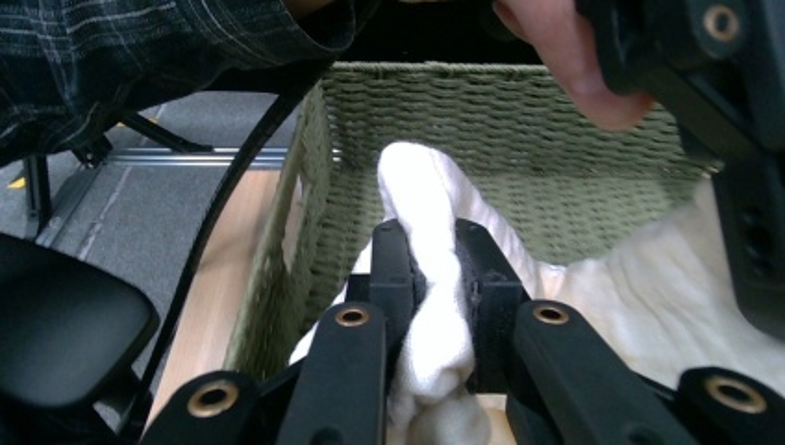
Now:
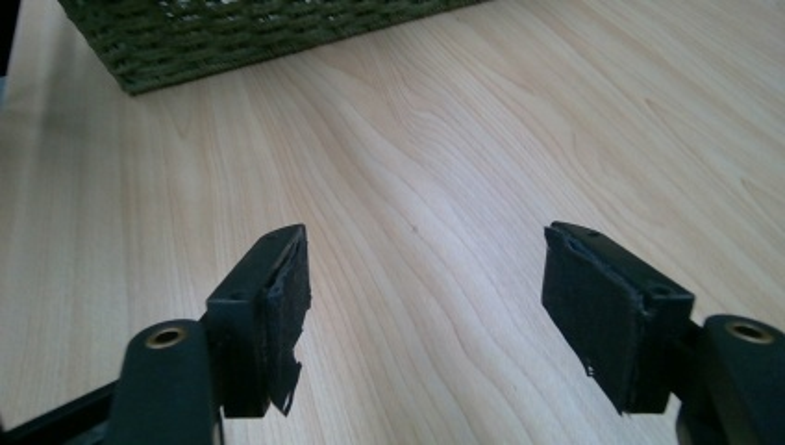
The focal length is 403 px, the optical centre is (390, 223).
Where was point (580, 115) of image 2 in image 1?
out of view
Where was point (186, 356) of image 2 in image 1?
on the gripper
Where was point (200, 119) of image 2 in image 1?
out of view
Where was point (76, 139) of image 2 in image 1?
out of view
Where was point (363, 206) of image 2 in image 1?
out of view
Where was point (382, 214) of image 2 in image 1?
out of view
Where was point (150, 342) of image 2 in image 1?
on the gripper
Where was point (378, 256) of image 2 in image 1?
out of view
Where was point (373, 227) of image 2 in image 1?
out of view
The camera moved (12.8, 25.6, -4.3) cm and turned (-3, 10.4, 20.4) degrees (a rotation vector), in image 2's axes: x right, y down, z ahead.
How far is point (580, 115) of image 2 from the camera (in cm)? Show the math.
In image 1: out of view, so can't triangulate
Estimated depth ≈ 26.0 cm
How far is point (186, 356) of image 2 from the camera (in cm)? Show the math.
In image 1: it moves with the camera, so can't triangulate
Estimated depth ≈ 6.2 cm
